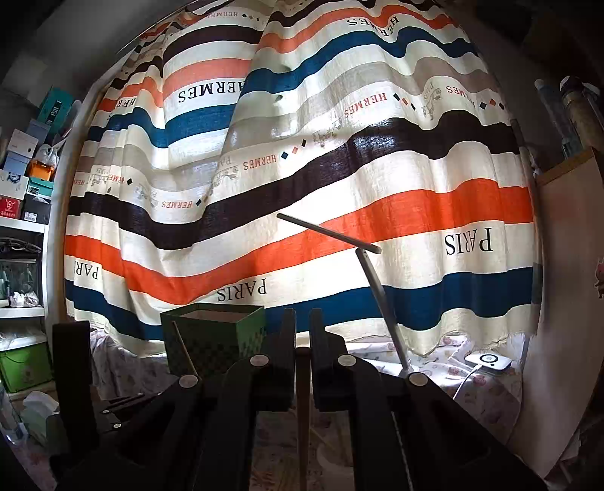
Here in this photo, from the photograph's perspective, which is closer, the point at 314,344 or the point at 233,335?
the point at 314,344

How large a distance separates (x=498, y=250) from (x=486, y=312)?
0.303 ft

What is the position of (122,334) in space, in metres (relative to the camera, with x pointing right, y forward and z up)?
(-0.438, 0.416, -0.193)

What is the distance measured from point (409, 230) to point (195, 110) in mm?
516

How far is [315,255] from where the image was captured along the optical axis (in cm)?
45.9

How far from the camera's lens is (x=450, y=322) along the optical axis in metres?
0.342

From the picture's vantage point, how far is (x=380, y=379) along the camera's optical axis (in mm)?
65

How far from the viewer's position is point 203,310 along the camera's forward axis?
49.8 cm

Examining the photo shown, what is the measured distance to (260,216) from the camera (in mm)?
476

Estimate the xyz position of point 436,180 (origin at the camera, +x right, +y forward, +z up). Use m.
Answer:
(0.237, 0.343, 0.131)

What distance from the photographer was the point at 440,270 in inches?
12.27

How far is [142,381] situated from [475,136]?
0.864 metres

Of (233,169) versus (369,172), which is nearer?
(369,172)

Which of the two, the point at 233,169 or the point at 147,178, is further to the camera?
the point at 147,178

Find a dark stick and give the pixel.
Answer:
(302, 377)

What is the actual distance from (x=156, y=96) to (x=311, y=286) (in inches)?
29.08

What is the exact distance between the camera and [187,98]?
0.408 metres

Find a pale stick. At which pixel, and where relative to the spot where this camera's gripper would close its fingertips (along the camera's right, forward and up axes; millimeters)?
(184, 347), offset (-216, 230, -132)

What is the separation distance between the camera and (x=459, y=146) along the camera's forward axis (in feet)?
0.911
